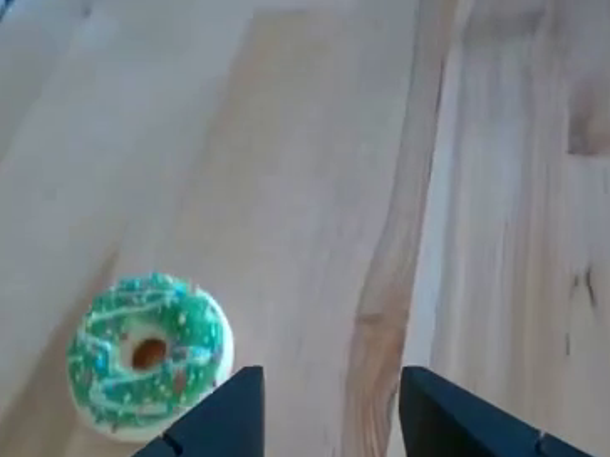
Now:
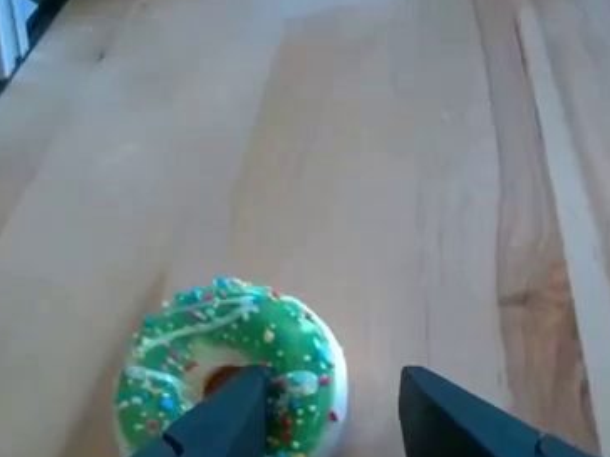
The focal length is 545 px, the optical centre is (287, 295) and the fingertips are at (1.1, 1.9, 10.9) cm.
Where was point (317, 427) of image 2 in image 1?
[200, 388]
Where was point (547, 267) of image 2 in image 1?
[398, 296]
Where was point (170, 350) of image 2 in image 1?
[110, 324]
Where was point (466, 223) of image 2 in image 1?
[352, 249]
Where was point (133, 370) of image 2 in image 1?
[81, 335]
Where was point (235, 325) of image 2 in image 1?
[160, 310]
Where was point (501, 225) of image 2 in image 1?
[376, 256]
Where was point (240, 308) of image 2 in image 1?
[165, 298]
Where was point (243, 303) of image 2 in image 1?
[168, 295]
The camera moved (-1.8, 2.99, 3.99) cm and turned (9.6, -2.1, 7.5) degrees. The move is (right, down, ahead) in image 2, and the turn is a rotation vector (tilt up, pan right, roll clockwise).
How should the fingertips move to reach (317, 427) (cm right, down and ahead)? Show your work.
Same point in image 1: (200, 388)
Lens distortion: small
With the camera's turn undone = (200, 388) rotated by (-9.6, 2.1, -7.5) degrees = (236, 495)
Shift in x = 236 - 317 = -81 px
Pixels from centre = 236 - 287 = -51 px
Depth = (focal length · move right - pixels from centre · move ahead) / shift = (545 · (-1.8) - (-51) · 3.99) / (-81) = (-981 - (-203.49)) / (-81) = -777.51 / (-81) = 9.6 cm
Right of the camera = (x - centre x) · depth / focal length = (317 - 287) · 9.6 / 545 = 0.5 cm
Down from the camera = (y - centre y) · depth / focal length = (427 - 295) · 9.6 / 545 = 2.3 cm
Offset = (right, down, depth) - fingertips = (0.5, 2.3, 9.6) - (1.1, 1.9, 10.9) = (-0.6, 0.4, -1.3) cm
If I closed now, would that point be between the fingertips? yes
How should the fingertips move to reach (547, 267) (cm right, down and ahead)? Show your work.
Same point in image 1: (398, 296)
Lens distortion: small
With the camera's turn undone = (398, 296) rotated by (-9.6, 2.1, -7.5) degrees = (426, 372)
Shift in x = 426 - 547 = -121 px
Pixels from centre = 426 - 287 = 139 px
Depth = (focal length · move right - pixels from centre · move ahead) / shift = (545 · (-1.8) - 139 · 3.99) / (-121) = (-981 - 554.61) / (-121) = -1535.61 / (-121) = 12.7 cm
Right of the camera = (x - centre x) · depth / focal length = (547 - 287) · 12.7 / 545 = 6.1 cm
Down from the camera = (y - centre y) · depth / focal length = (267 - 295) · 12.7 / 545 = -0.7 cm
Offset = (right, down, depth) - fingertips = (6.1, -0.7, 12.7) - (1.1, 1.9, 10.9) = (5.0, -2.6, 1.8) cm
If I closed now, would that point be between the fingertips? no
